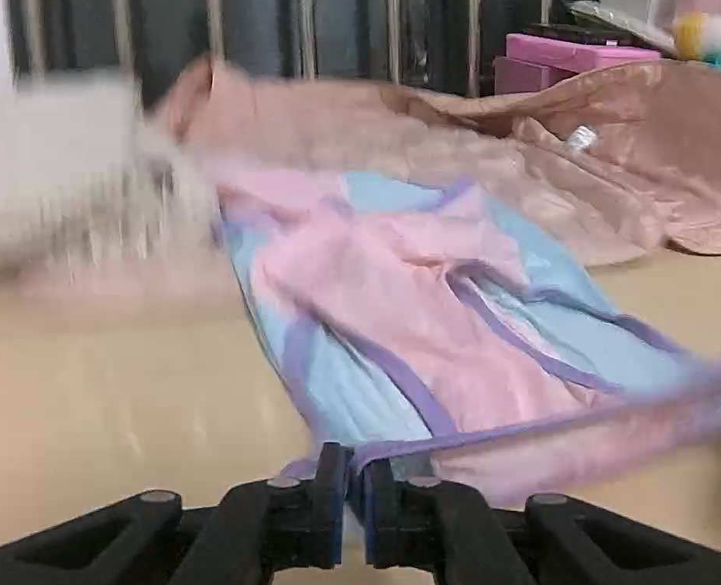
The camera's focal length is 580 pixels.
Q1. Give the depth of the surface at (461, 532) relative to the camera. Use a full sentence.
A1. Seen from the camera, the surface at (461, 532) lies at a depth of 0.081 m.

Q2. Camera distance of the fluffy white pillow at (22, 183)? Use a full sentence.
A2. The distance from the camera to the fluffy white pillow at (22, 183) comes out to 0.390 m.

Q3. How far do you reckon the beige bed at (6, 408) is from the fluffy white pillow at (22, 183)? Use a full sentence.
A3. A straight line from the beige bed at (6, 408) to the fluffy white pillow at (22, 183) would be 0.200 m long.

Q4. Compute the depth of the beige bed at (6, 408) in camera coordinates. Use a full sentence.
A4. The beige bed at (6, 408) lies at roughly 0.274 m from the camera.

